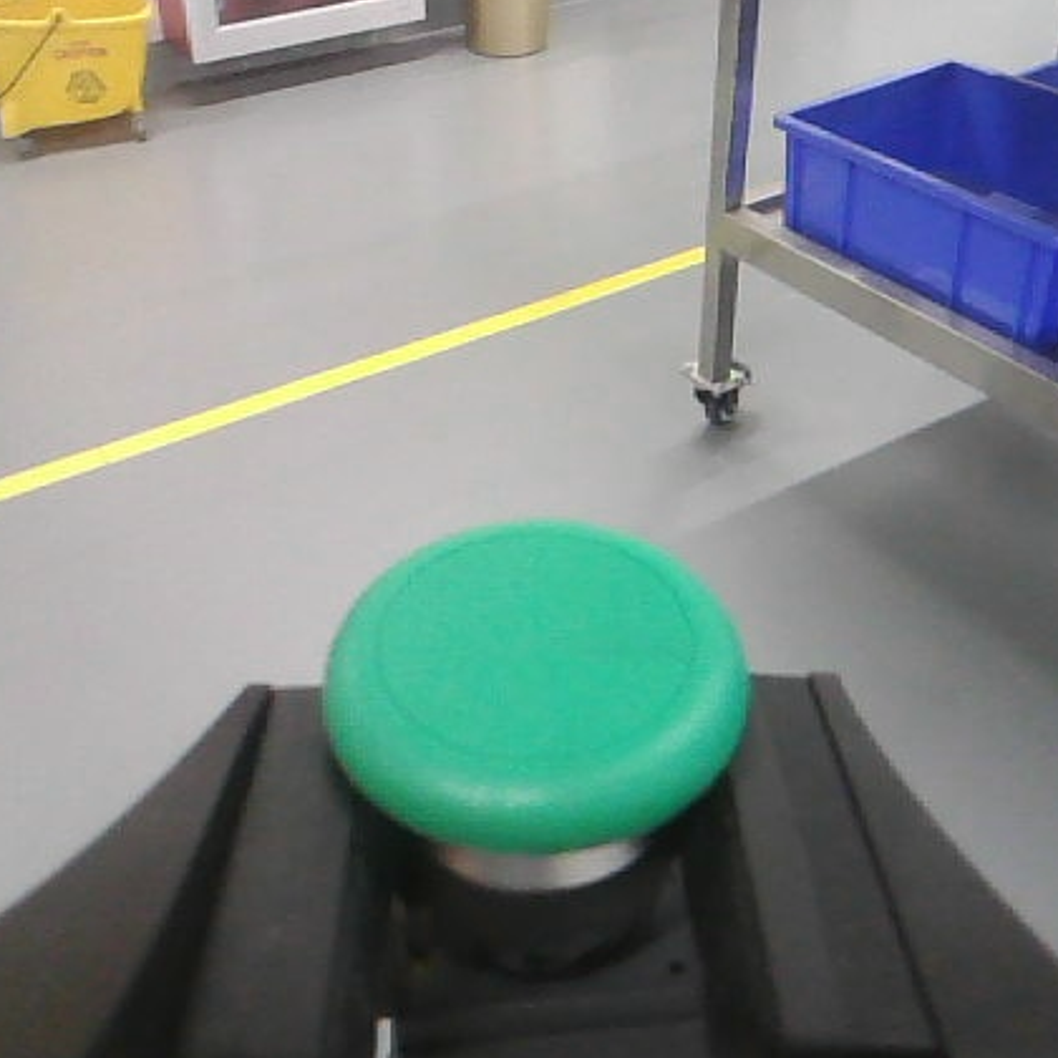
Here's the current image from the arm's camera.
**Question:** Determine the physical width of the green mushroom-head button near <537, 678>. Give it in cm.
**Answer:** 3.5 centimetres

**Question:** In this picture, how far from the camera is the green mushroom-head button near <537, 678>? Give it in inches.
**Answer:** 4.0 inches

